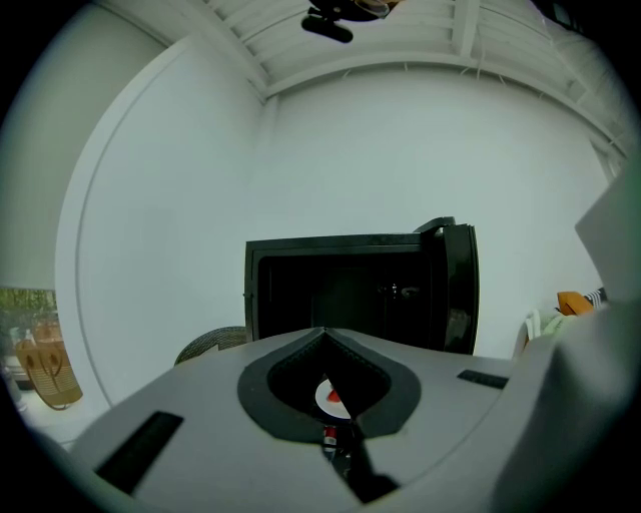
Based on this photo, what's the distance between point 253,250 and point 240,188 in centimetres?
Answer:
Looks like 90.8cm.
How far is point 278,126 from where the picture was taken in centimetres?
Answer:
Approximately 104.0cm.
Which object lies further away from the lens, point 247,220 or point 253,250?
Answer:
Point 247,220 is the more distant one.
